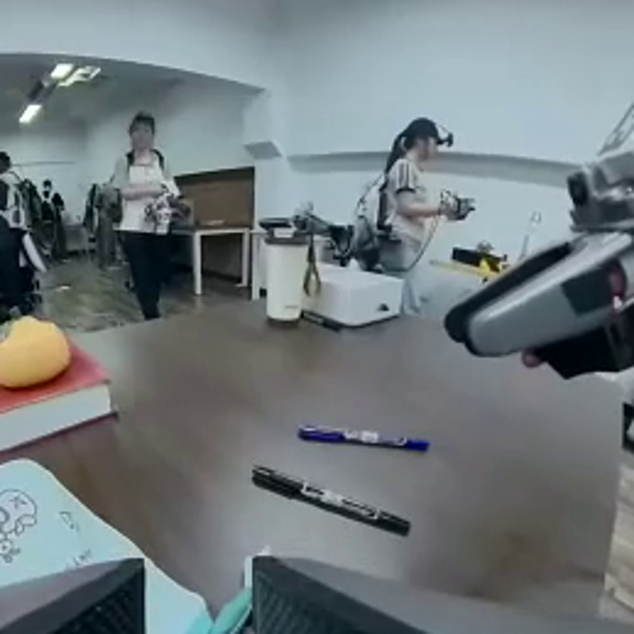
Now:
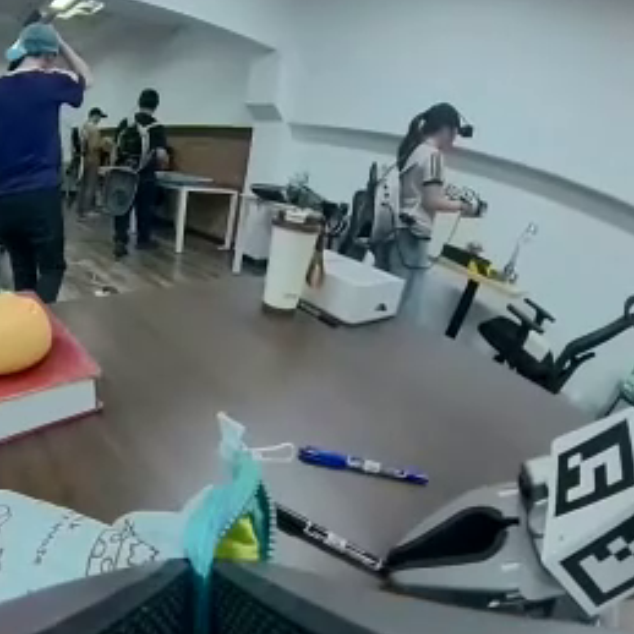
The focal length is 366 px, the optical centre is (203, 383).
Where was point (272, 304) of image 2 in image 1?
[276, 317]
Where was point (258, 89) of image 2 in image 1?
[254, 129]
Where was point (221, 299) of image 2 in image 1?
[228, 319]
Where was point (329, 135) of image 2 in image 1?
[326, 163]
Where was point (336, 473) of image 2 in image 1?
[335, 446]
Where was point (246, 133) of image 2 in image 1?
[249, 173]
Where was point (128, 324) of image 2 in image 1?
[140, 346]
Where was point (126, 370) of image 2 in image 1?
[138, 382]
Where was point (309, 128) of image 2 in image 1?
[307, 159]
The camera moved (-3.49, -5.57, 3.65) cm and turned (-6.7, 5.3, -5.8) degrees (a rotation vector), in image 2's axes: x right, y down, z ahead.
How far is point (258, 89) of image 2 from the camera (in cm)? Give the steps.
In image 1: (254, 129)
Lens distortion: too large to triangulate
Depth: about 295.6 cm
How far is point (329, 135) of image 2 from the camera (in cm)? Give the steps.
In image 1: (326, 163)
Lens distortion: too large to triangulate
Depth: about 282.6 cm
